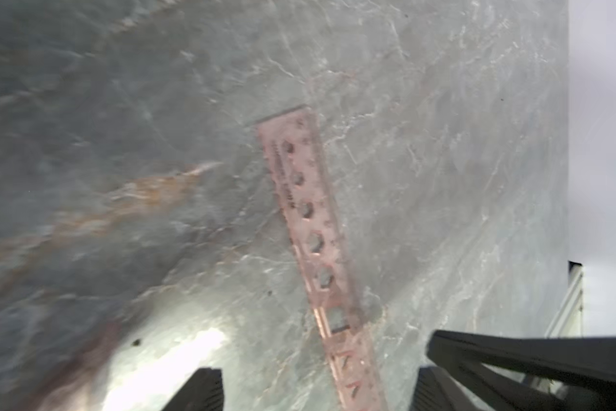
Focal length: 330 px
Operator: Is the brownish-red straight ruler right of the gripper or left of it?
Robot: left
Operator: How much reach is still needed along the approach axis to get level with the brownish-red straight ruler? Round it.
Robot: approximately 8 cm
Operator: In the picture from the camera on the wrist, what's the up/down difference between the brownish-red straight ruler and the gripper's direction line? Round it.
Robot: up 5 cm
